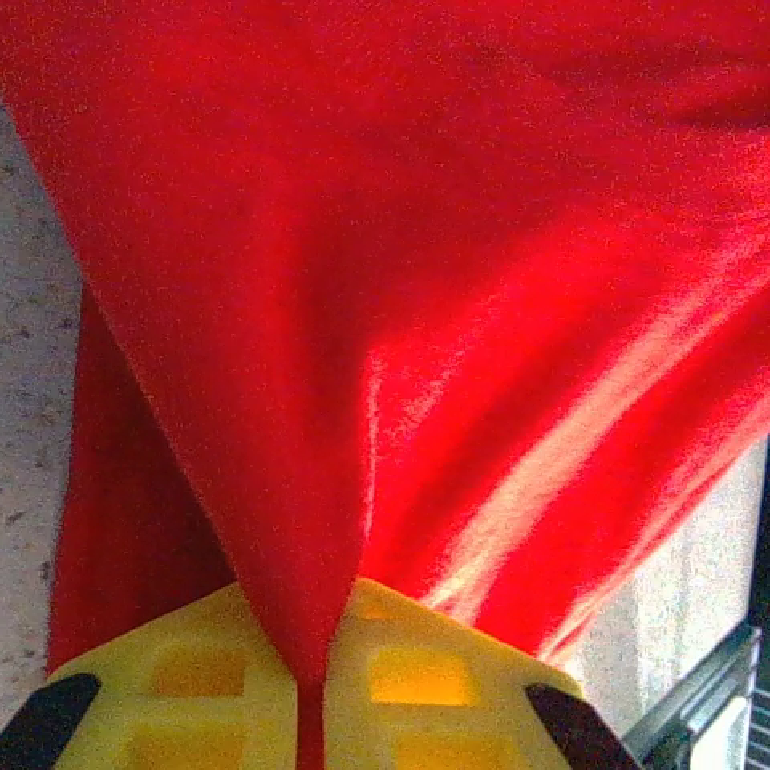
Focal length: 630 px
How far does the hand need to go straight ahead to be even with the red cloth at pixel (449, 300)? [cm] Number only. 8
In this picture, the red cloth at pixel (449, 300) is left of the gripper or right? right
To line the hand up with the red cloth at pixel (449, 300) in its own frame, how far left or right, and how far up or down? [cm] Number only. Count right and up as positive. [3, 2]
